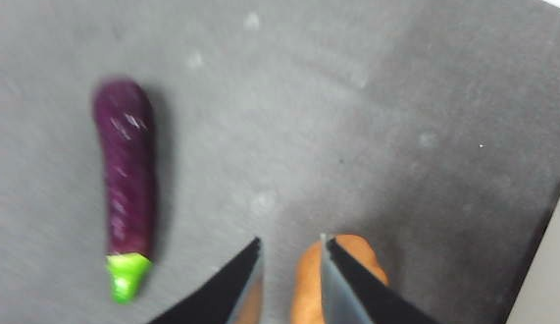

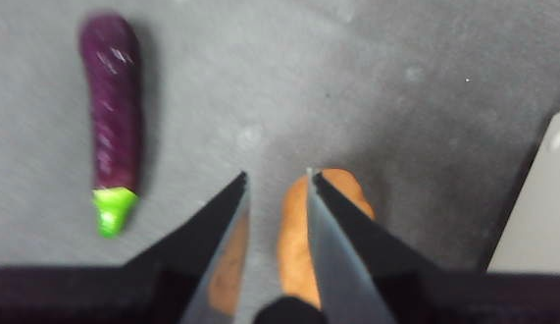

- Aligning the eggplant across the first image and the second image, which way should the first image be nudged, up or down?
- up
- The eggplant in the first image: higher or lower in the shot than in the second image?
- lower
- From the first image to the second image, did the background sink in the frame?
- no
